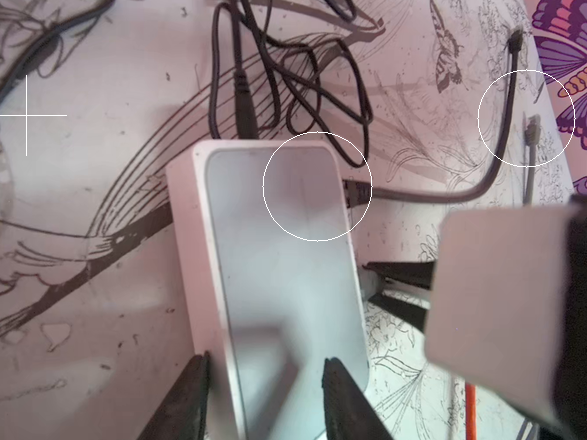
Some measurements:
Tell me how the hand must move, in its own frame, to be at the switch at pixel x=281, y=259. 0.6 cm to the right, 2.7 cm up, 2.2 cm forward.
